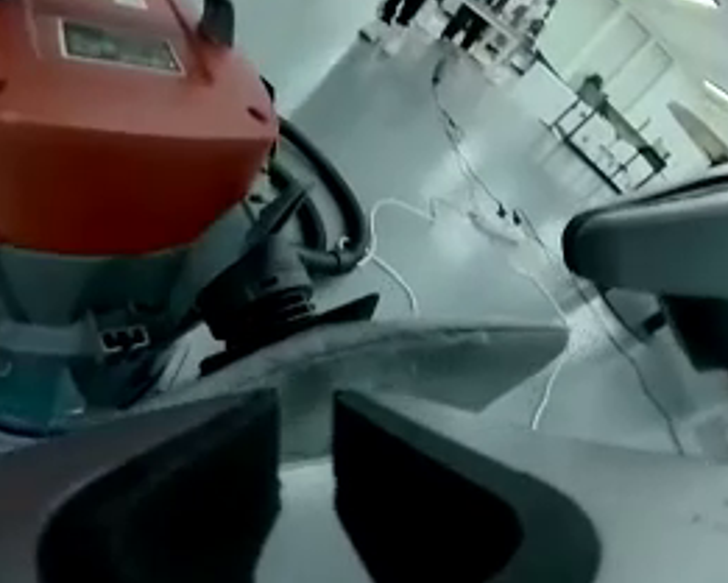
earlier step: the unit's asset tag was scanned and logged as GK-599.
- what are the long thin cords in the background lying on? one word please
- floor
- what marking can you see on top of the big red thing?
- it has a rectangular label with a pale border on it.
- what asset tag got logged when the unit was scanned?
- the asset tag was logged as GK-599.
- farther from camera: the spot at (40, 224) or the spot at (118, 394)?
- the spot at (118, 394)
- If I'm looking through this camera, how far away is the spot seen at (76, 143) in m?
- approx. 0.119 meters
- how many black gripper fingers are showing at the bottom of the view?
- two fingers
